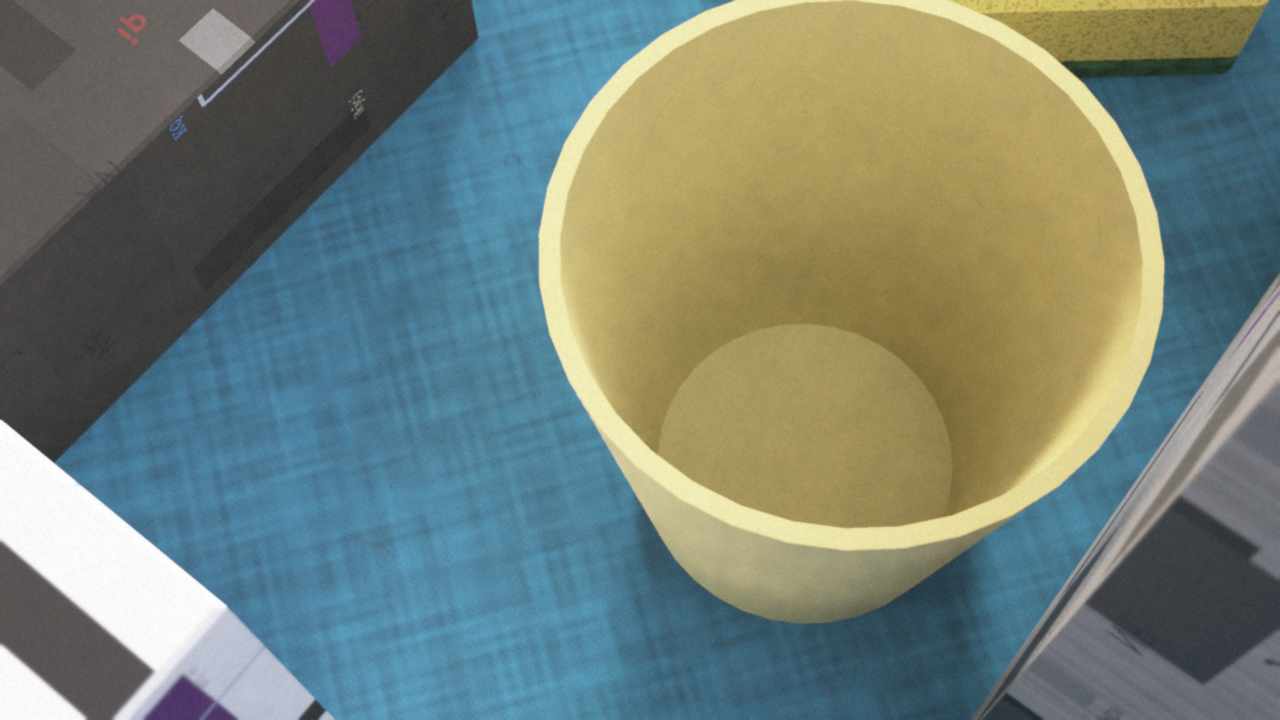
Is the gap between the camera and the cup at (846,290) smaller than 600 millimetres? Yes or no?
yes

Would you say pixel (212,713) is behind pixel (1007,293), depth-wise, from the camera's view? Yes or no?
no

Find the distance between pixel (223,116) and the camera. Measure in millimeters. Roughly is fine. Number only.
322

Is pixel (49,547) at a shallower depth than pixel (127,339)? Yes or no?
yes

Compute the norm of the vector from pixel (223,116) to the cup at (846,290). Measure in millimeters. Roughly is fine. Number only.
120

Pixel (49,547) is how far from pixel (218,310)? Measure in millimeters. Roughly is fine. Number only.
187

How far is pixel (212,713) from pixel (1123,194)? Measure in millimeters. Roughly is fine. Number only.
148

